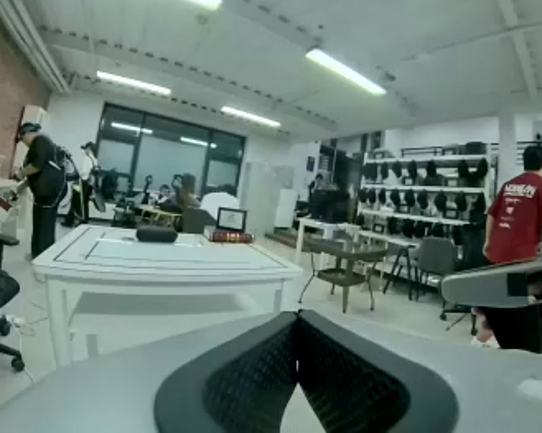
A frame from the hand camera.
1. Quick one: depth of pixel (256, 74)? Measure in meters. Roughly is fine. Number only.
3.6
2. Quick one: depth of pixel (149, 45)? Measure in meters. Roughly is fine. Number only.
2.9
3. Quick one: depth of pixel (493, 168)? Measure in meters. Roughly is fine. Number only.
2.5
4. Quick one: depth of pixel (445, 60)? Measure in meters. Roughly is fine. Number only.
2.1
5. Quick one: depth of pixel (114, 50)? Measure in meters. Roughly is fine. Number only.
3.0
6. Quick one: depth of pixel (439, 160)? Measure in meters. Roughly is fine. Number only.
2.8
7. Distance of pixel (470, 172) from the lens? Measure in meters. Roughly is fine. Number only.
2.5
